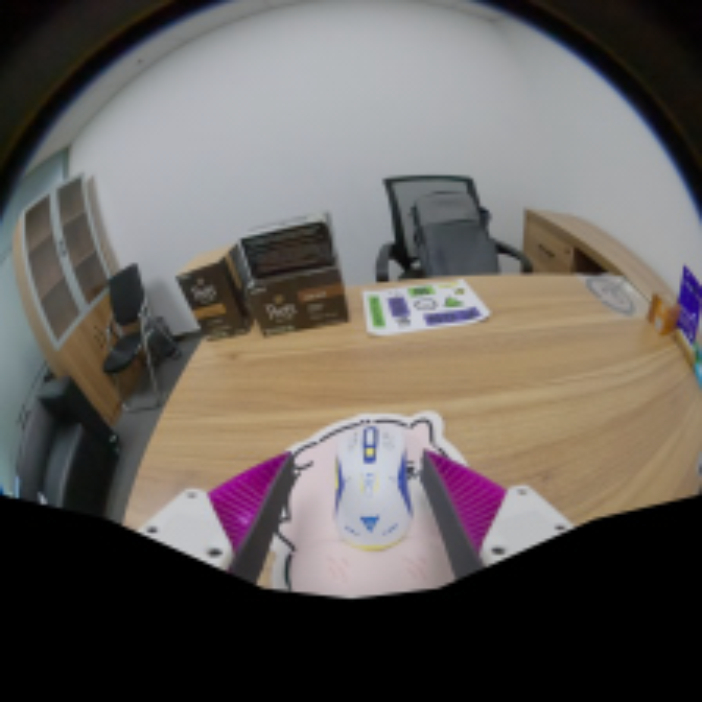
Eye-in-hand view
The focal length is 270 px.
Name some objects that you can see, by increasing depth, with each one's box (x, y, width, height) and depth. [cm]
pink mouse pad: [273, 414, 191, 185], 18.2 cm
white computer mouse: [335, 423, 79, 125], 18.6 cm
brown cardboard box: [232, 213, 116, 122], 39.4 cm
brown cardboard box: [176, 248, 75, 94], 40.5 cm
white printed sheet: [364, 279, 125, 56], 44.3 cm
black chair: [376, 176, 157, 106], 95.4 cm
black backpack: [411, 191, 90, 88], 95.5 cm
black chair: [103, 263, 57, 148], 133.6 cm

